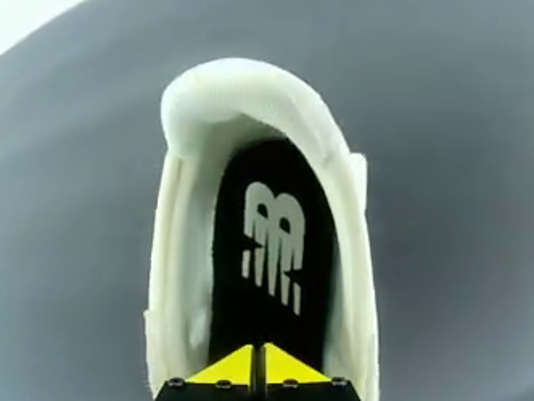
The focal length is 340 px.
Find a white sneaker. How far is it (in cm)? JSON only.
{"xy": [262, 250], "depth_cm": 15.2}
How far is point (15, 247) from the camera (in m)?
0.226
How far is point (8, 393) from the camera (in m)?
0.226
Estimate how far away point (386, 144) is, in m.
0.185
